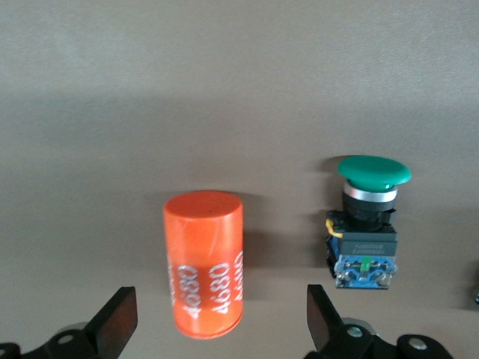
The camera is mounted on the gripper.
- To fix the centring error on the green-capped button seen at (x=371, y=173), should the camera be rotated right or left?
[1] left
[2] right
- [2] right
- Seen from the camera, which direction should I sweep my arm to get from the orange cylinder seen at (x=203, y=220) over to the green-capped button seen at (x=371, y=173): right or left?
[1] right
[2] left
- [1] right
